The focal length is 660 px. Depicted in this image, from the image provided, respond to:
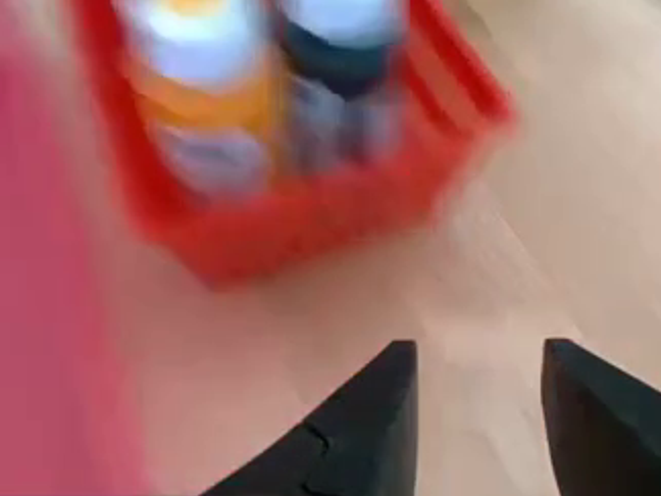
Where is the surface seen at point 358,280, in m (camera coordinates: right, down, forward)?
(0.010, 0.011, 0.228)

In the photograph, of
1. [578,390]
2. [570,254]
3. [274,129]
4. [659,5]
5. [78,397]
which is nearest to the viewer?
[578,390]

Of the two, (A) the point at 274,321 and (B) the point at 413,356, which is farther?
(A) the point at 274,321

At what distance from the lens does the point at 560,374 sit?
0.09 metres

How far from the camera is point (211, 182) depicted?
0.18m

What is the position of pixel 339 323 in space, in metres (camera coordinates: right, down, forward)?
(0.004, 0.025, 0.220)

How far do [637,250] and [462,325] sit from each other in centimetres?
7.4

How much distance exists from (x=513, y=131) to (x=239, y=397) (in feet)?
0.49

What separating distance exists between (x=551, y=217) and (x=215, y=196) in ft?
0.41

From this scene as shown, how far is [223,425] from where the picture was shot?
0.668ft

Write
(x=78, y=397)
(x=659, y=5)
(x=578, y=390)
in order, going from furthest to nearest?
(x=659, y=5) > (x=78, y=397) > (x=578, y=390)

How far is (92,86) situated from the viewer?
0.21 meters

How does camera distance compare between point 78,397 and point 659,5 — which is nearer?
point 78,397

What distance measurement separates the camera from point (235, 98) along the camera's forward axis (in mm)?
165

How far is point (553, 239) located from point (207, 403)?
13.2 centimetres

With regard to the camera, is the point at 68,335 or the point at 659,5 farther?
the point at 659,5

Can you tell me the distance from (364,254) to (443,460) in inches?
3.00

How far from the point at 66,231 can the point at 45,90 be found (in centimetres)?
7.1

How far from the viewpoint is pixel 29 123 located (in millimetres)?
269

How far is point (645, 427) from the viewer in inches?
2.70

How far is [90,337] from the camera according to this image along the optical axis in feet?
0.72

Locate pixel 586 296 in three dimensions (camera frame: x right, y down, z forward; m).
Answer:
(0.090, 0.017, 0.221)

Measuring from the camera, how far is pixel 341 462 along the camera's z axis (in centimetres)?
6.5
